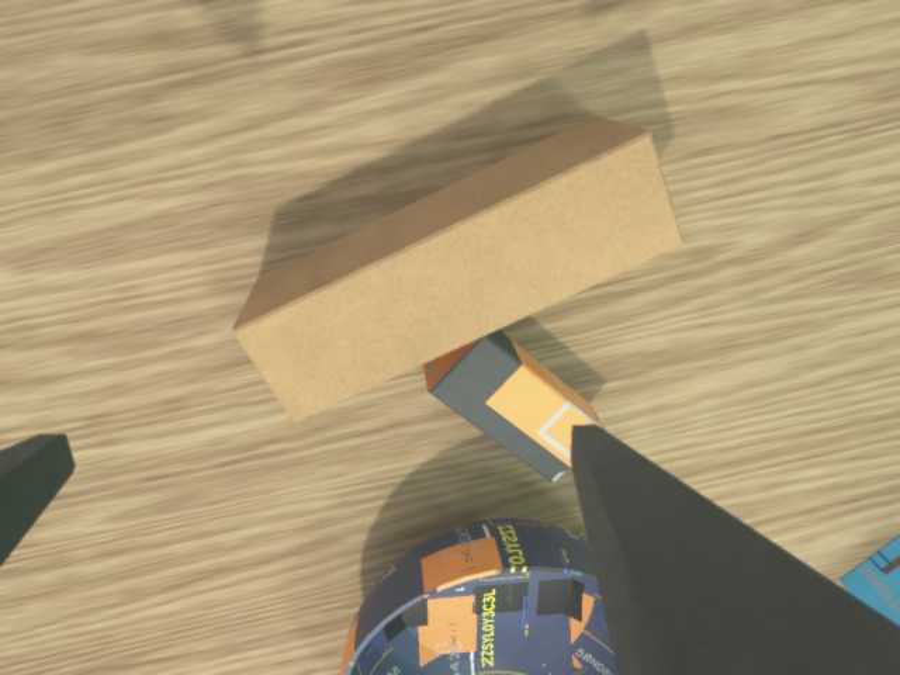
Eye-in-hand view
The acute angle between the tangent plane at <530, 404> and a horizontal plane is 0°.
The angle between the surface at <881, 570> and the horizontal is 90°.
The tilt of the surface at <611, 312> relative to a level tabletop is 0°.
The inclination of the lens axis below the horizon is 66°.
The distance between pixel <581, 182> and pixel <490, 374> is 6.4 centimeters.
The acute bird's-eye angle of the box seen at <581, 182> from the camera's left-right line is 24°.
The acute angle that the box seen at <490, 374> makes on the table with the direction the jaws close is 44°.
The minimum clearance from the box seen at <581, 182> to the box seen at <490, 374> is 0.9 centimeters.
